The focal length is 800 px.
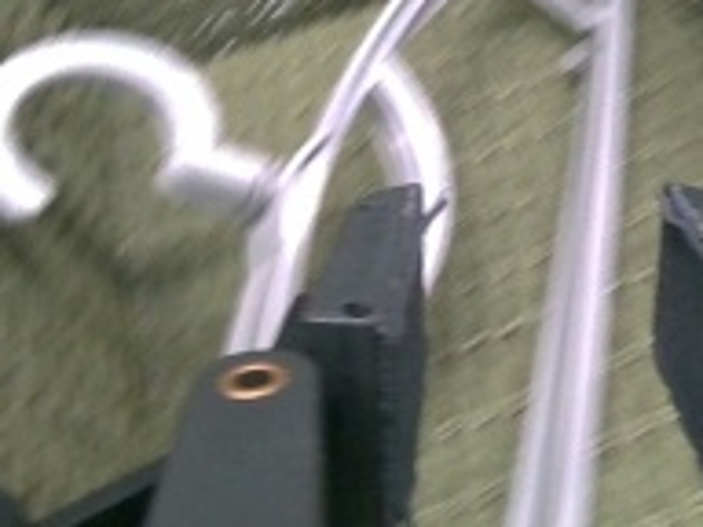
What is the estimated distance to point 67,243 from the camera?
268mm

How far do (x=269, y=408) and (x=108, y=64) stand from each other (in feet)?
0.662

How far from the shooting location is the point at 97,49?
24.9 centimetres

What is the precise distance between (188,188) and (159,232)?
0.086m

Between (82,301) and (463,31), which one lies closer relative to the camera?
(82,301)

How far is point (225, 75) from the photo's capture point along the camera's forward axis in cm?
35.6

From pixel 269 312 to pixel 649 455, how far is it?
12.1 cm

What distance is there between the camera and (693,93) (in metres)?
0.295

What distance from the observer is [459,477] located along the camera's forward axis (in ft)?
0.814

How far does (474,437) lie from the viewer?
0.253m

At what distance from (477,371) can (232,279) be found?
0.098m

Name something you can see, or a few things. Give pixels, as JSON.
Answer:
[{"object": "grey hanger", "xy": [584, 225]}]

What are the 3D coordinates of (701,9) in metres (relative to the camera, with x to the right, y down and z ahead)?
(0.142, -0.103, 0.301)

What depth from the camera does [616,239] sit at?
0.273 m

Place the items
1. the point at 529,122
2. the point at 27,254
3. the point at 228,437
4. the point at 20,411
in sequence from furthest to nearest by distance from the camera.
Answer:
the point at 529,122 > the point at 27,254 > the point at 20,411 > the point at 228,437

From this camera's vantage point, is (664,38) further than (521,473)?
Yes

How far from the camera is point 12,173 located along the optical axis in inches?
8.74

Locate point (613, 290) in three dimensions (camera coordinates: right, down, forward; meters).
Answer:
(0.090, 0.010, 0.264)
